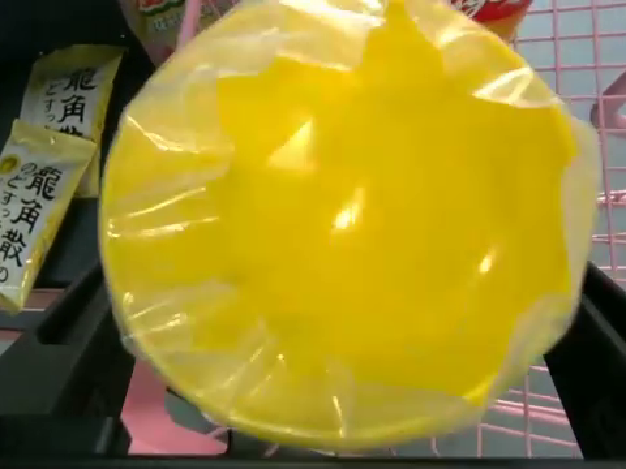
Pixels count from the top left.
The distance between the lens and point [58, 128] is 46.6 cm.
The depth of point [69, 93] is 46.9 cm.
Point [56, 130] appears at a camera distance of 46.2 cm.
From the lens, point [5, 244] is about 43.4 cm away.
The distance between the lens and point [112, 25] is 46.0 cm.
In the real scene, point [112, 25] and point [46, 146] are separated by 15.2 cm, point to point.
The straight-line distance between point [58, 128] and point [69, 93] is 4.2 cm.
